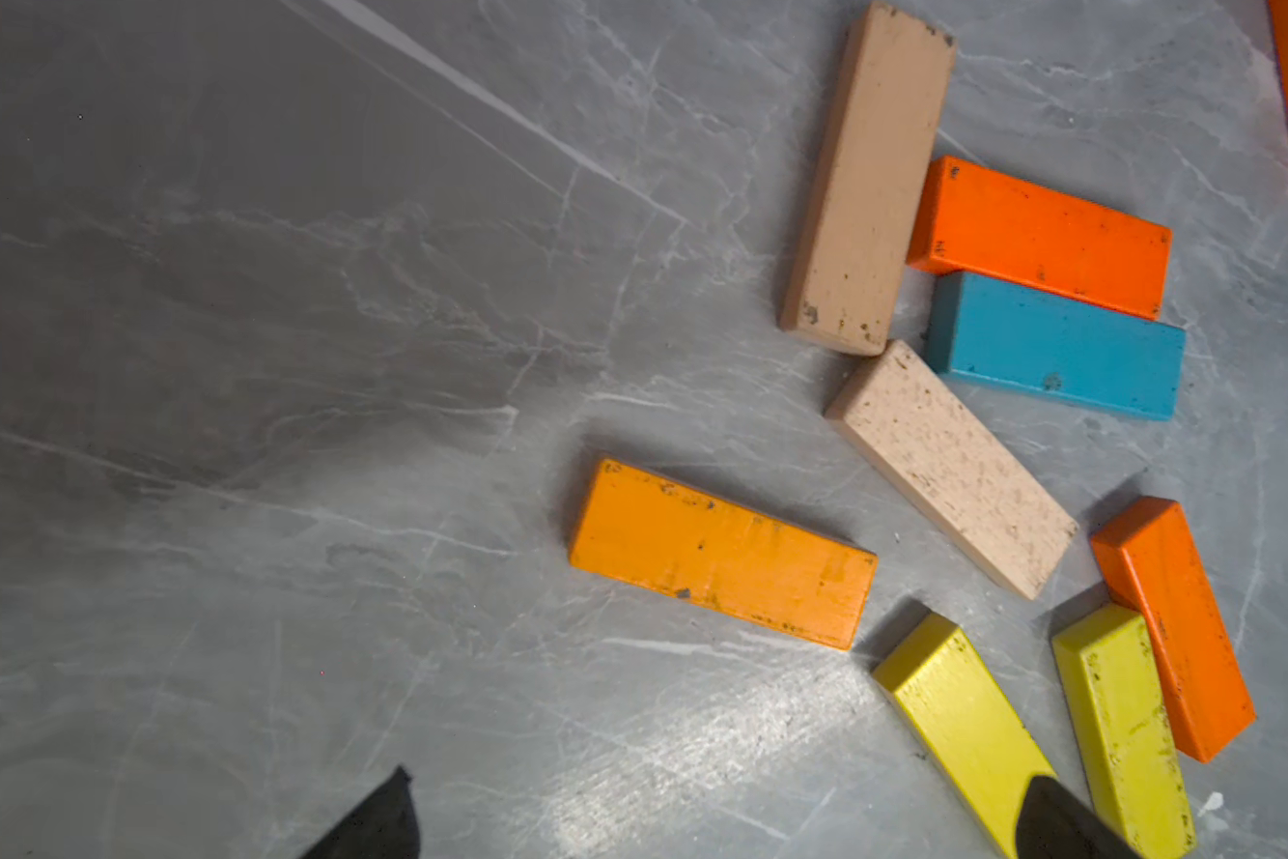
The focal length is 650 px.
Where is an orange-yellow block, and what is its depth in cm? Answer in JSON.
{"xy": [669, 539], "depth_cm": 17.4}
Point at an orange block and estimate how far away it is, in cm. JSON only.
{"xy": [1145, 551], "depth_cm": 21.8}
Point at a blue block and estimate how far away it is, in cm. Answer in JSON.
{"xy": [1017, 338], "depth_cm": 19.9}
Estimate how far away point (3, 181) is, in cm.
14.3
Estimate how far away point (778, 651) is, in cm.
19.9
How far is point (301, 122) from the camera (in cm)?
15.7
